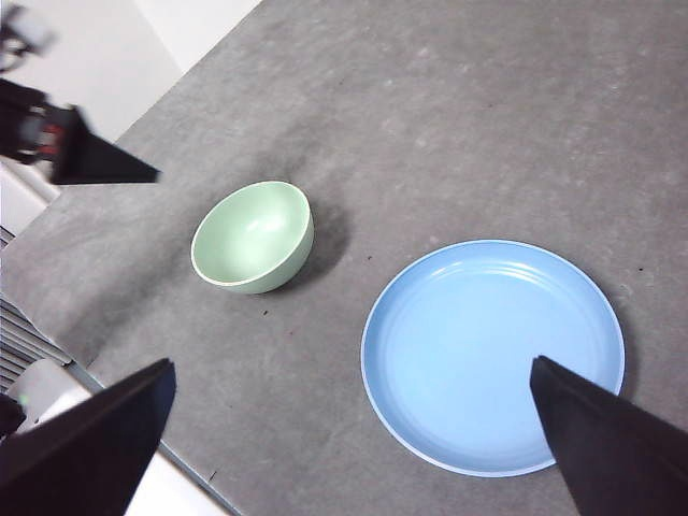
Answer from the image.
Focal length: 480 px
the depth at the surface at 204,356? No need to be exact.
496 mm from the camera.
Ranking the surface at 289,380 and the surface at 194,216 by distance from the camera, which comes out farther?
That would be the surface at 194,216.
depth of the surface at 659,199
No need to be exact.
Maybe 433 mm.
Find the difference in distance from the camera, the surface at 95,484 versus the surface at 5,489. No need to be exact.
Just about 21 mm.
